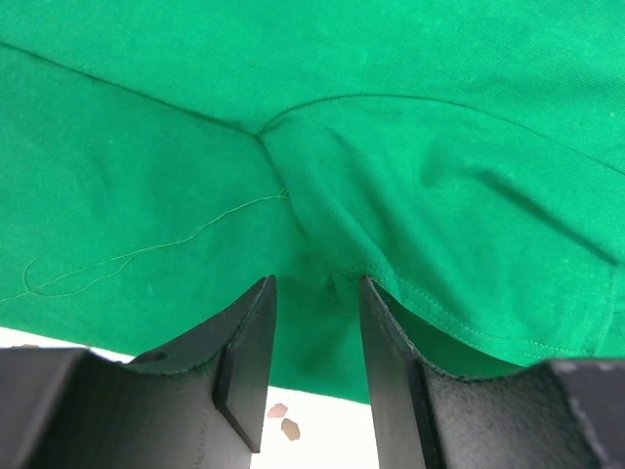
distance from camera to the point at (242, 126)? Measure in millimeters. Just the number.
142

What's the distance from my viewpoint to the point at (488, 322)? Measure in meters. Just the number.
0.172

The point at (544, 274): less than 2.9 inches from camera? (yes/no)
no

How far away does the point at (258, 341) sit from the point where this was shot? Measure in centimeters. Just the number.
10.5

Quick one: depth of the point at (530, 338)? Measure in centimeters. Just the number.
17.7

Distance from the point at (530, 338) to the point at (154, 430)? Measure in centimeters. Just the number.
17.6

